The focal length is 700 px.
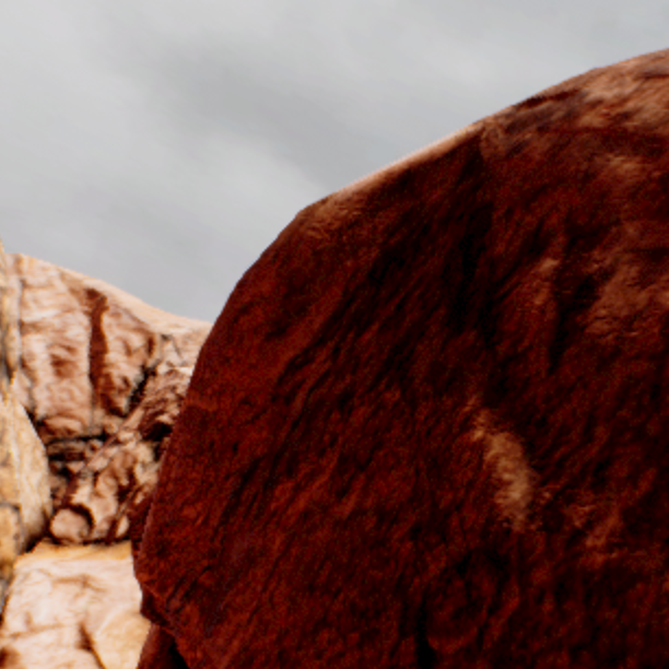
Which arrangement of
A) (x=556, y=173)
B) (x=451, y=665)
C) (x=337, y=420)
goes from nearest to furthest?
(x=451, y=665), (x=556, y=173), (x=337, y=420)

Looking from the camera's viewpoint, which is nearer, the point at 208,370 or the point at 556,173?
the point at 556,173

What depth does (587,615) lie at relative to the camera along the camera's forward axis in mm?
3957

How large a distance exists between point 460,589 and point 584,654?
1019mm

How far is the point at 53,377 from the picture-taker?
4286 cm

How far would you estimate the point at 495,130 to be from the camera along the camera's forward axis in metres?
6.60

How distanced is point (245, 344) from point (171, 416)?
25799 mm

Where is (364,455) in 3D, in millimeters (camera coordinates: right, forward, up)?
(265, 5742, -1025)

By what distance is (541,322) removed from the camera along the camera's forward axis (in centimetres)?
507

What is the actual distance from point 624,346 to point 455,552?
186cm

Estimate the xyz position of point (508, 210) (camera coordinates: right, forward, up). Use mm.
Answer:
(1465, 5833, 1000)

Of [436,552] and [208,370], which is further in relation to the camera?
[208,370]

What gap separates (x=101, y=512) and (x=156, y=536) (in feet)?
79.9

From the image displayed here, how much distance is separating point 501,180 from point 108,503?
94.9 ft

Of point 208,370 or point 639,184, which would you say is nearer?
point 639,184

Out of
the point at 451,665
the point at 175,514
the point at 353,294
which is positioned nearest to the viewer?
the point at 451,665

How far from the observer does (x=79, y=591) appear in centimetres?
2587

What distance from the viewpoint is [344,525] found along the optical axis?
18.6 ft

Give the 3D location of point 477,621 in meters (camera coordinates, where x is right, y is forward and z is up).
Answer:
(0.99, 4.51, -1.97)

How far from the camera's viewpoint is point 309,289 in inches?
275

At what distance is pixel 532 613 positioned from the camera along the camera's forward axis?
4.19 metres

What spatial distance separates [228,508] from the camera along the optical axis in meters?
7.30

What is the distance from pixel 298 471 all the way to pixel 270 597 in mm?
1157
